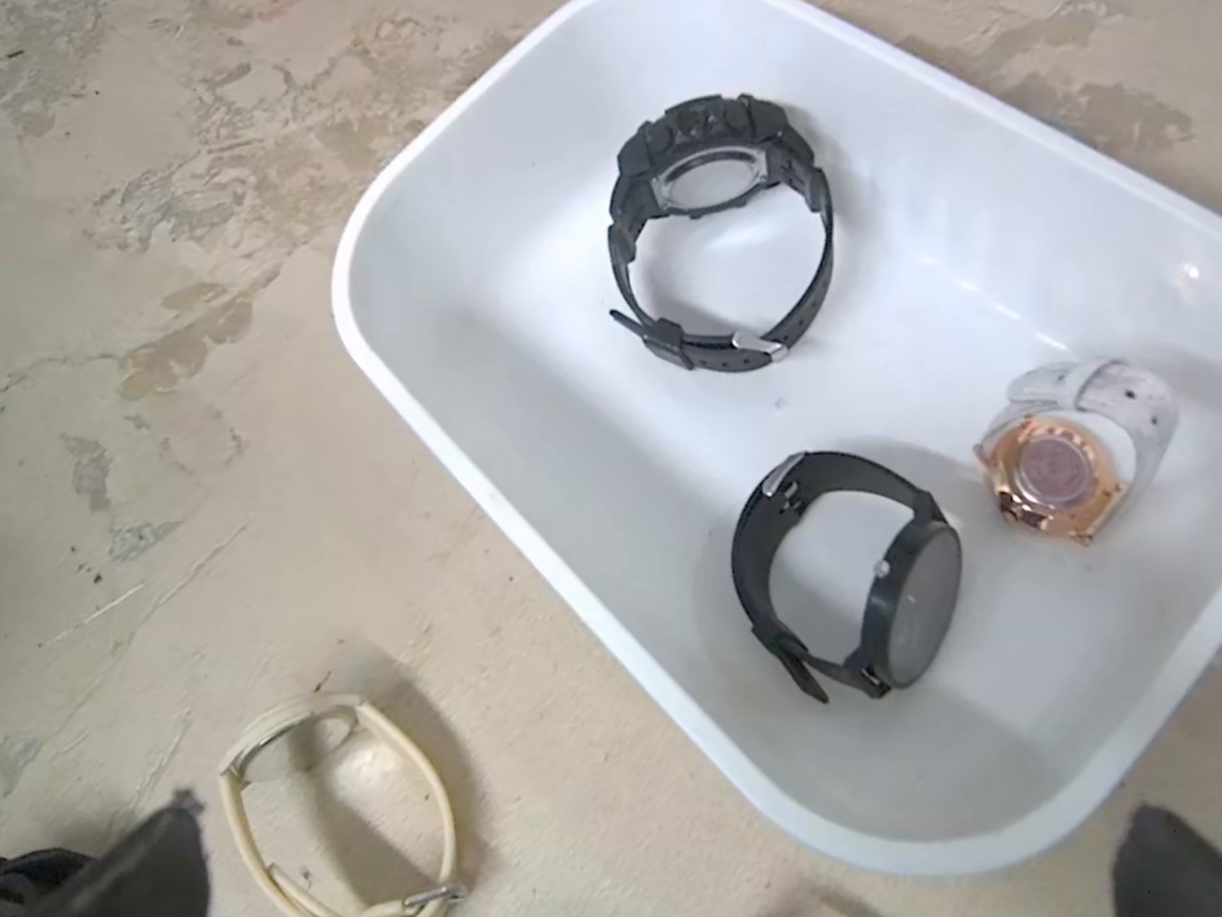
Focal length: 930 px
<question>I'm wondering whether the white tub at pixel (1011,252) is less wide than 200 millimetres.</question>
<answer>yes</answer>
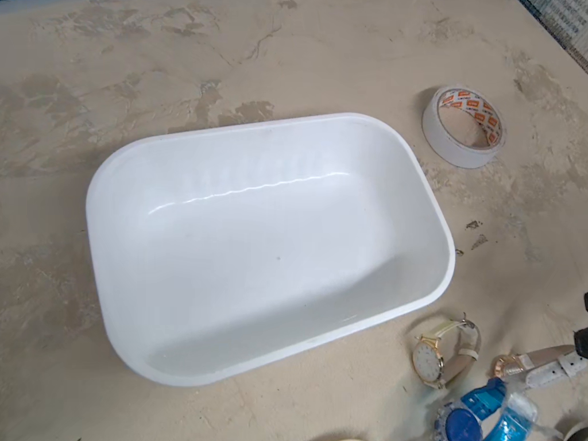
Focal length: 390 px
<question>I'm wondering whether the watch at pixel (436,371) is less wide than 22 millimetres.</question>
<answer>no</answer>
